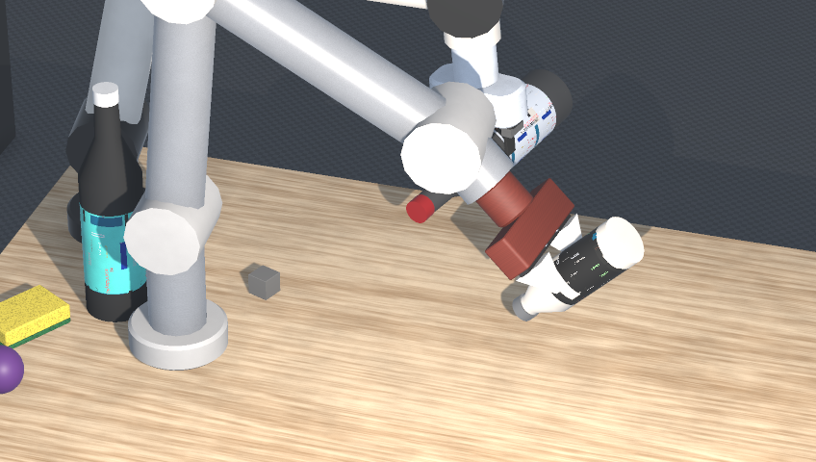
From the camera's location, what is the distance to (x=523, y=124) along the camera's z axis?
305.3cm

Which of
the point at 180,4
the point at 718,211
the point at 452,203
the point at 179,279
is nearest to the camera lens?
the point at 180,4

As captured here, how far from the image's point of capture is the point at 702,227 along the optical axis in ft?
16.319

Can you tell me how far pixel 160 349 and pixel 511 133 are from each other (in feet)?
1.645

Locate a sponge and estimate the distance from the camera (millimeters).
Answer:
[31,316], 2937 millimeters

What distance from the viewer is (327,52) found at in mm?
2676

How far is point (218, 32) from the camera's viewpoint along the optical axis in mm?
5669

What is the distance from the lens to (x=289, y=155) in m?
5.196

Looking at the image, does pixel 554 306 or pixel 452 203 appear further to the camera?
pixel 452 203

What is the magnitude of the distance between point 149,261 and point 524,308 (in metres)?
0.433

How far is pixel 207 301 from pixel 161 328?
85mm

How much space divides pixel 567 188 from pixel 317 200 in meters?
1.929

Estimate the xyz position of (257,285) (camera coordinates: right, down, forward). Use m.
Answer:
(-0.185, 0.067, 3.017)

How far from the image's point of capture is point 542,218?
2760mm

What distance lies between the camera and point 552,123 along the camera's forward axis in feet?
10.177

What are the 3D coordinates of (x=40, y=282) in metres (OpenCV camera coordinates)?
(-0.454, 0.064, 3.047)

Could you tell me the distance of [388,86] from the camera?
2695mm

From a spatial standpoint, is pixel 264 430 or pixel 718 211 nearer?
pixel 264 430
